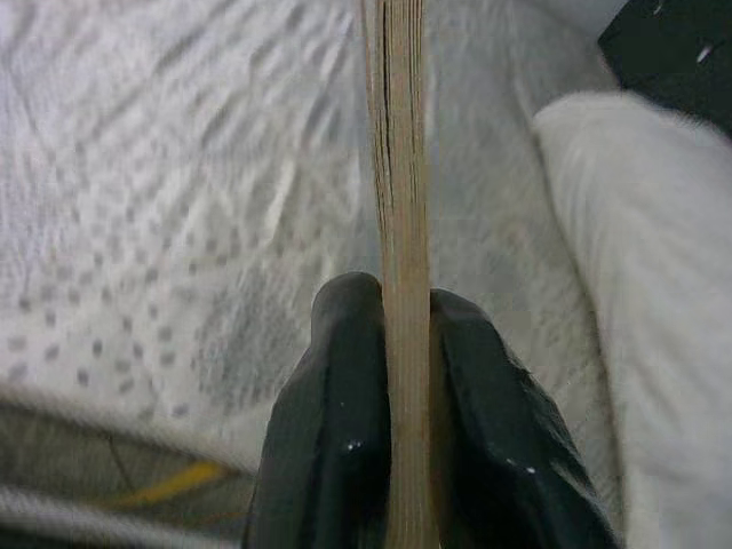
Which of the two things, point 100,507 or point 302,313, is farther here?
point 302,313

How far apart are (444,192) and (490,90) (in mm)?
338

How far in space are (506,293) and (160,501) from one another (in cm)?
34.4

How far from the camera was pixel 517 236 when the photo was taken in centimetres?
54.3

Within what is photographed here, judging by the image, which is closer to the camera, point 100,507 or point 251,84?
point 100,507

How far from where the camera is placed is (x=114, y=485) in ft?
0.846

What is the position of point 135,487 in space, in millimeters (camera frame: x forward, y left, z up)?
(258, 133, -119)

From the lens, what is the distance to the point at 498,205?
22.11 inches

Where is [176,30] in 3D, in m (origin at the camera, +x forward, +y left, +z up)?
(0.462, 0.198, 0.244)

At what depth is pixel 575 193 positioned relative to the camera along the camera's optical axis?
569 mm

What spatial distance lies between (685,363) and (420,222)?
15.39 inches

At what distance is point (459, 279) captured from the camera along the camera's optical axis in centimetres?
44.4

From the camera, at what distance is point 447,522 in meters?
0.064

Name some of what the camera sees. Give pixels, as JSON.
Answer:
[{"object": "yellow cable", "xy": [160, 485]}]

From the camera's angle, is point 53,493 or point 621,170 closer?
point 53,493

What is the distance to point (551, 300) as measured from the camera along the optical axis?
50.4cm

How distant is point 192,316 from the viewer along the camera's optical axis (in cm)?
29.8

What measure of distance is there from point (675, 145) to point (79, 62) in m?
0.624
